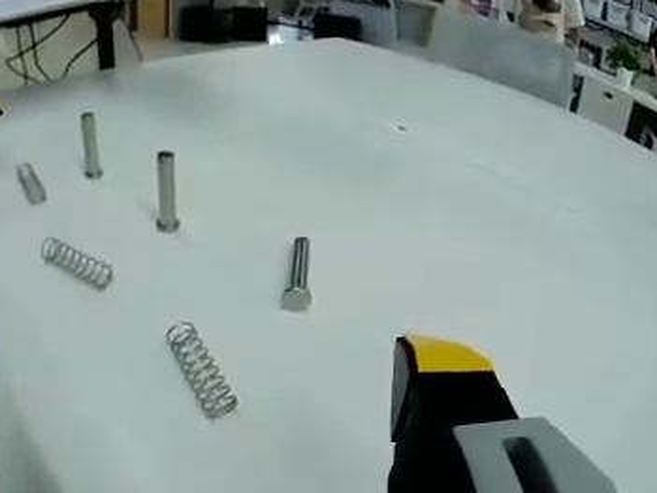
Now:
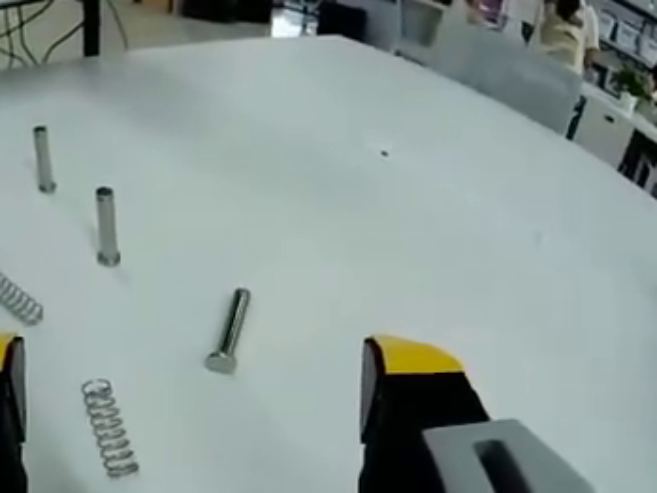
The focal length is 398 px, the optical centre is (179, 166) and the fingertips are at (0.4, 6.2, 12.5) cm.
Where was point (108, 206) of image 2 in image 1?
[168, 170]
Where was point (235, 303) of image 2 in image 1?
[297, 250]
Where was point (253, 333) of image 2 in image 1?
[315, 278]
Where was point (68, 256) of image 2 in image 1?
[127, 226]
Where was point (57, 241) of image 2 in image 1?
[113, 215]
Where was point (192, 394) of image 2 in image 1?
[273, 330]
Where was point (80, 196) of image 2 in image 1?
[127, 178]
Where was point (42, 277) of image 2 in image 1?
[106, 244]
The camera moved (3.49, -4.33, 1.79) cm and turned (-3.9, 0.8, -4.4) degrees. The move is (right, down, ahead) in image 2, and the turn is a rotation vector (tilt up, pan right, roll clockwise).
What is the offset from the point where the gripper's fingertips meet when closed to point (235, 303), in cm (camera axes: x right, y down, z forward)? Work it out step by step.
Same point in image 1: (297, 250)
Lens distortion: small
Without the rotation = (297, 250) rotated by (3.9, -0.8, 4.4) degrees = (284, 230)
Parallax in y = 230 − 303 = -73 px
Pixels from centre = 230 − 166 = 64 px
Depth = (focal length × move down − pixels from centre × move ahead) ÷ parallax = (398 × (-4.33) − 64 × 1.79) ÷ (-73) = (-1723.34 − 114.56) ÷ (-73) = -1837.9 ÷ (-73) = 25.2 cm
Right of the camera ≈ 3.7 cm
Down from the camera ≈ 9.1 cm
Offset = (right, down, depth) − fingertips = (3.7, 9.1, 25.2) − (0.4, 6.2, 12.5) = (3.3, 2.9, 12.7) cm
Is that point where the fingertips would close? no
